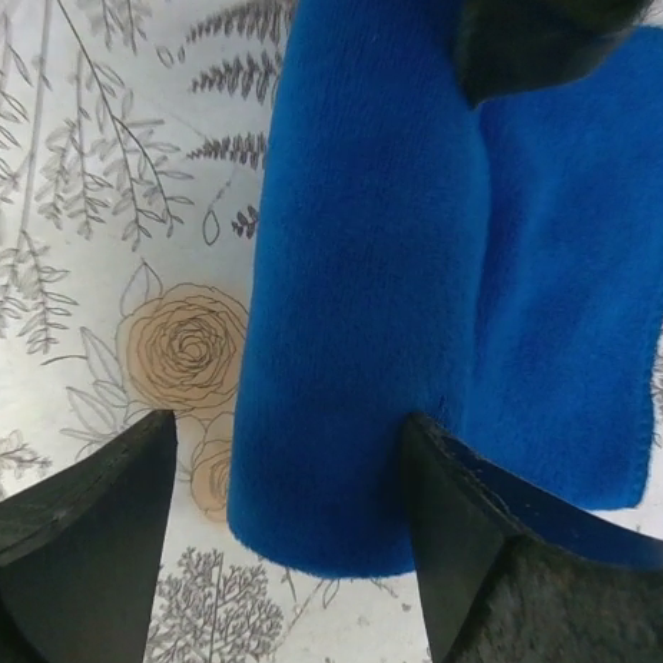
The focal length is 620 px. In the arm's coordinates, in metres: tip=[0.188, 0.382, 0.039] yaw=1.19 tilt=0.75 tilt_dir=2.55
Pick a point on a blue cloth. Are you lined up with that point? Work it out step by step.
Blue cloth: at (474, 235)
Spot straight below the gripper: (285, 423)
Error right in the picture: about 0.041 m
Error up in the picture: about 0.045 m
Picture right, in the arm's axes = (cos(yaw), sin(yaw)) = (cos(1.19), sin(1.19)) = (0.372, 0.928)
Picture up, in the arm's axes = (-sin(yaw), cos(yaw)) = (-0.928, 0.372)
Move = error right * picture right + error up * picture up = 0.041 * (0.372, 0.928) + 0.045 * (-0.928, 0.372) = (-0.027, 0.055) m
New position = tip + move = (0.188, 0.382) + (-0.027, 0.055) = (0.161, 0.437) m
Length of the move = sqrt((-0.027)^2 + 0.055^2) = 0.061 m
Lined up (within 0.02 m)? 0.061 >= 0.02, so no
